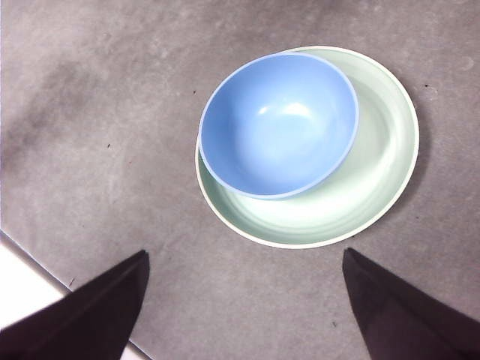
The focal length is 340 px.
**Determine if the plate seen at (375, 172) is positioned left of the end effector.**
nope

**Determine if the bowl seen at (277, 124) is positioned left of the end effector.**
nope

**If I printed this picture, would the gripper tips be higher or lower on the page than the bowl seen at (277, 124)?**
lower

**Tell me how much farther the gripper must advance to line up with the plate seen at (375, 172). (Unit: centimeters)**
roughly 17.2 cm

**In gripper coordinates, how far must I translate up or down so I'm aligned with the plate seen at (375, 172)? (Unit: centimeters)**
down by 2.9 cm

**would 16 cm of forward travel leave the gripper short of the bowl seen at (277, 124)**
yep

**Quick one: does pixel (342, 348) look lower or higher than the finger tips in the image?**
lower

